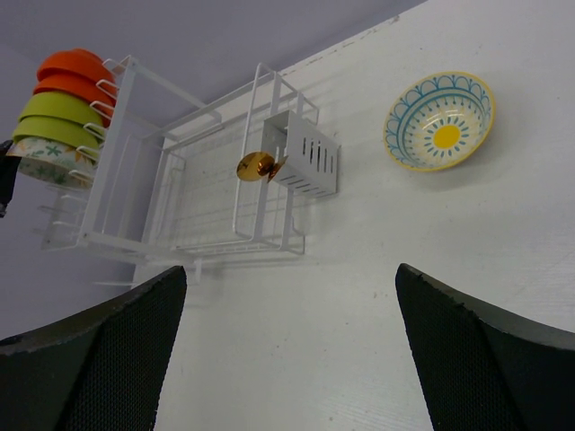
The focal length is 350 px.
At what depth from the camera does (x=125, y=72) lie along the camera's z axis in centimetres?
54.4

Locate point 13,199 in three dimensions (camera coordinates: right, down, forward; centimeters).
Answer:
(-57.7, -4.4, 71.6)

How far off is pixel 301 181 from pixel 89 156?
1.045 ft

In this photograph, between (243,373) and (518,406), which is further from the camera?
(243,373)

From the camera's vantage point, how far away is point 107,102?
0.55 m

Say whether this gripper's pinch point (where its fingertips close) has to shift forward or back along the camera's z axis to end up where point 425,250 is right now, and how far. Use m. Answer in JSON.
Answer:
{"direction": "forward", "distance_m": 0.268}

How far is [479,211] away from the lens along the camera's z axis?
39.1 cm

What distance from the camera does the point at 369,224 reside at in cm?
47.6

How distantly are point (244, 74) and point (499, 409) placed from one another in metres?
0.77

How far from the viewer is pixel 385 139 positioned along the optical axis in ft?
1.41

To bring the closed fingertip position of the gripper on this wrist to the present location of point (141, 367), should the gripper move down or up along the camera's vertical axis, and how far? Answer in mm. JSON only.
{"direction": "down", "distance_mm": 25}

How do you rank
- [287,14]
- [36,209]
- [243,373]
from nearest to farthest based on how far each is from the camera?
1. [243,373]
2. [287,14]
3. [36,209]

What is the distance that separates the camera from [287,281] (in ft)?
1.77

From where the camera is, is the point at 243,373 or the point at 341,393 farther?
the point at 243,373

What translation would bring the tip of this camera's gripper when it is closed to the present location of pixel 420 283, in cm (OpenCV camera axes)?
(4.4, 0.3, -2.9)

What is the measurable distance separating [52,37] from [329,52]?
0.55 m

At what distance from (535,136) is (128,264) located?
0.87m

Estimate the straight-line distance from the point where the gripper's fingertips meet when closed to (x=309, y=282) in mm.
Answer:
371

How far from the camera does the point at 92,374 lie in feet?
0.26

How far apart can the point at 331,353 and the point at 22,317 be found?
65.1 cm

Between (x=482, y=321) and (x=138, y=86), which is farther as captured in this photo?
(x=138, y=86)

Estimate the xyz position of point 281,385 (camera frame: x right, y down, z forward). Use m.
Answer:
(-0.018, 0.231, 0.493)

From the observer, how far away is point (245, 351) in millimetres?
555

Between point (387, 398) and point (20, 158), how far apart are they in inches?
22.30

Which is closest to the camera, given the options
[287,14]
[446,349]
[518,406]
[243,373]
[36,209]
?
[518,406]

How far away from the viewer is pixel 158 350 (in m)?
0.12

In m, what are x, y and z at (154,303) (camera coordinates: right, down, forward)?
(-0.045, 0.027, 0.114)
